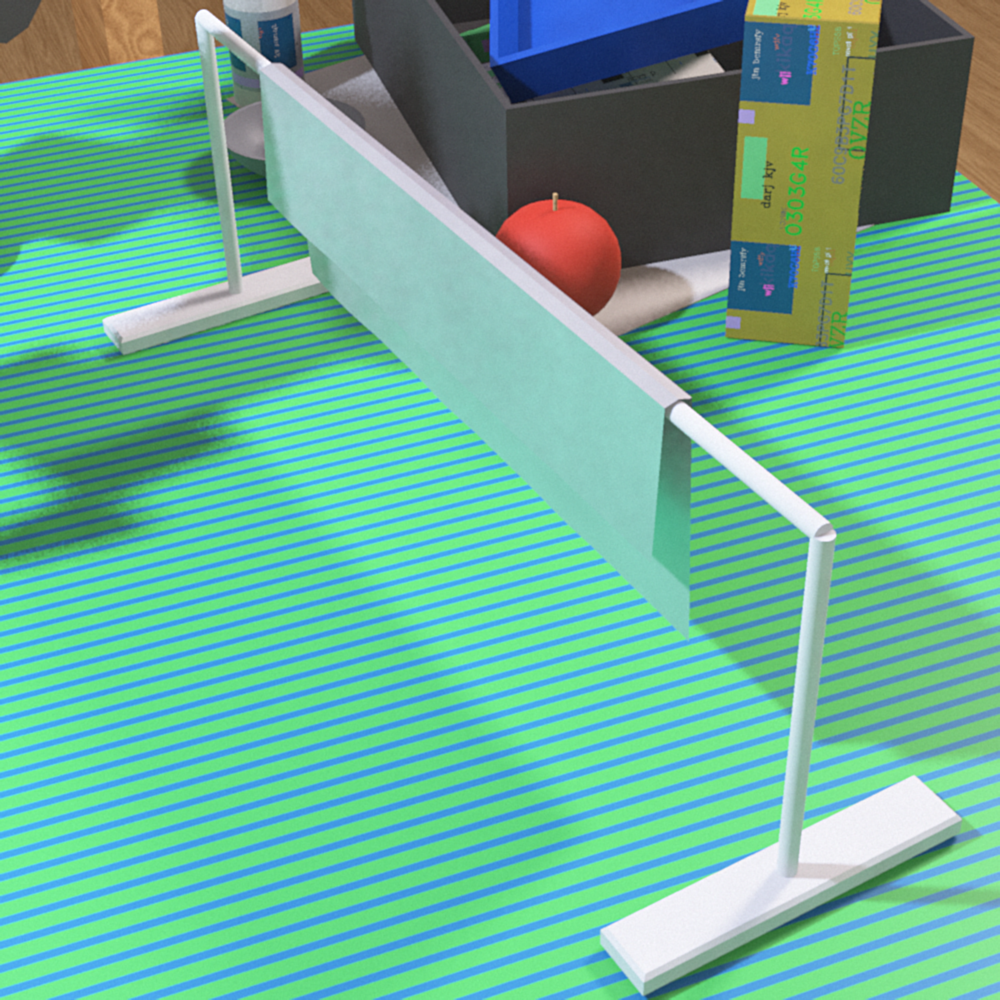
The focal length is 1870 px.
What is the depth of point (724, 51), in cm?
141.2
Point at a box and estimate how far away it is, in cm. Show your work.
Location: (799, 168)
Endpoints: (736, 162), (862, 174)
Apparent size = √((862 − 736)² + (174 − 162)²) = 127 px
Actual size ≈ 6.8 cm
Depth = focal length × actual size ÷ apparent size = 1870 × 6.8 ÷ 127 = 100.1 cm
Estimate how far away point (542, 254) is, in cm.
105.9
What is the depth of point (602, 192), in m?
1.124
